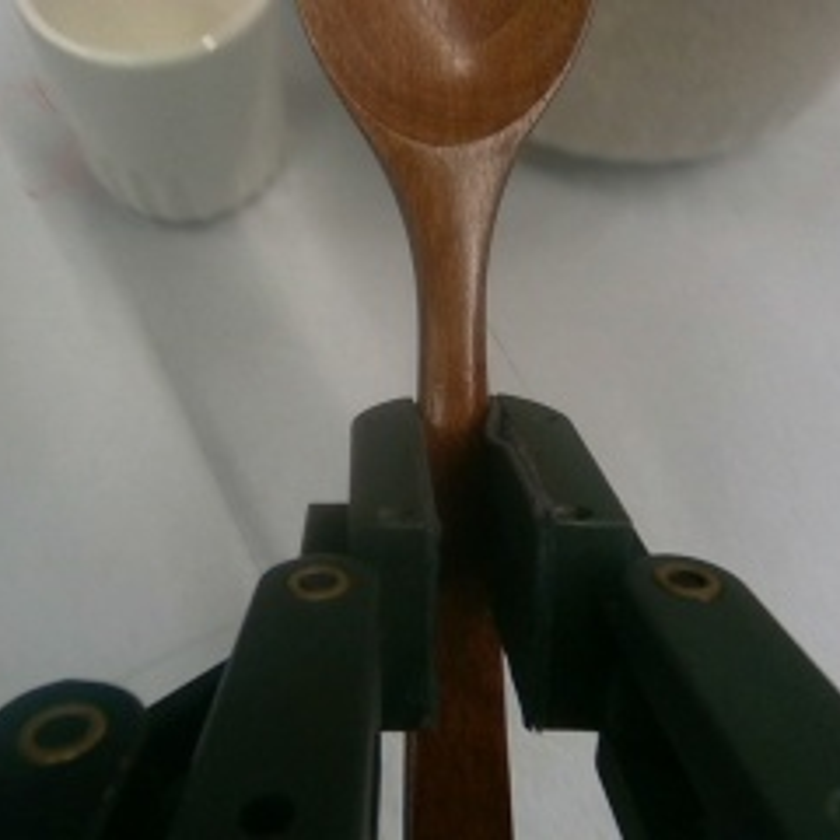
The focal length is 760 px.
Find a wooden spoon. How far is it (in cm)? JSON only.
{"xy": [446, 68], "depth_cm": 9.3}
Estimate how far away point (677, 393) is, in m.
0.229
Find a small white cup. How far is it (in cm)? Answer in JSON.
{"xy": [159, 68], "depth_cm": 17.5}
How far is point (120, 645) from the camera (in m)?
0.197
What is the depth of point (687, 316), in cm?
23.8
